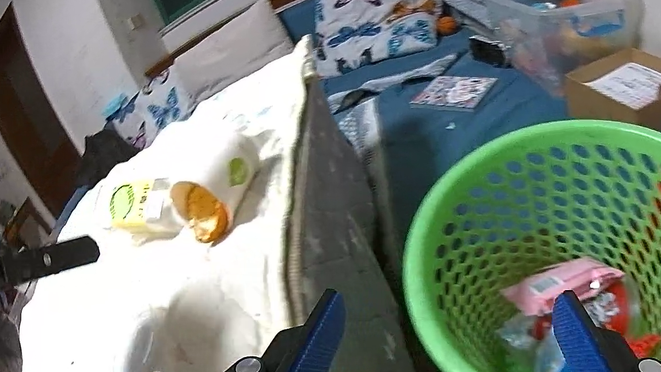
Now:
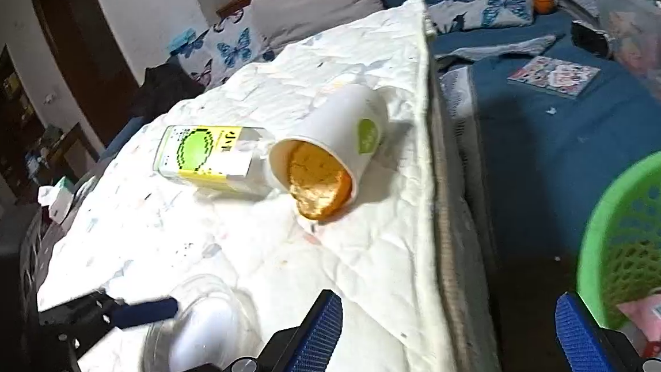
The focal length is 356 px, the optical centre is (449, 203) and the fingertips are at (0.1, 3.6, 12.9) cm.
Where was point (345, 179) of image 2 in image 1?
[221, 207]
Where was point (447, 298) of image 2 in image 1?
[291, 285]
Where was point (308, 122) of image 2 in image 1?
[195, 168]
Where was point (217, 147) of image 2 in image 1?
[138, 198]
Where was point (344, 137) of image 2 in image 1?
[217, 174]
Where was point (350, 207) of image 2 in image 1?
[230, 229]
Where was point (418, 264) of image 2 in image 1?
[271, 262]
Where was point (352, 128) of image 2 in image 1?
[223, 167]
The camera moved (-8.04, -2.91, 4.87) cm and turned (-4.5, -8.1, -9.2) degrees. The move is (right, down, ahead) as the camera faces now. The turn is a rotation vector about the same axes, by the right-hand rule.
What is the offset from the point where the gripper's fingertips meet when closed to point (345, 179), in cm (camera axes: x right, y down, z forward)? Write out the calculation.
Match in image 1: (221, 207)
Lens distortion: too large to triangulate
Estimated depth ≈ 23.2 cm
Right of the camera ≈ -7.0 cm
Down from the camera ≈ -1.6 cm
From the fingertips = (right, down, depth) - fingertips = (-7.0, -1.6, 23.2) - (0.1, 3.6, 12.9) = (-7.1, -5.2, 10.3) cm
Between the fingers? no
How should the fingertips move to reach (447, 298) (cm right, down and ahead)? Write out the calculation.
Match in image 1: (291, 285)
Lens distortion: too large to triangulate
Estimated depth ≈ 18.8 cm
Right of the camera ≈ -0.1 cm
Down from the camera ≈ 5.2 cm
From the fingertips = (right, down, depth) - fingertips = (-0.1, 5.2, 18.8) - (0.1, 3.6, 12.9) = (-0.2, 1.6, 5.9) cm
Between the fingers? no
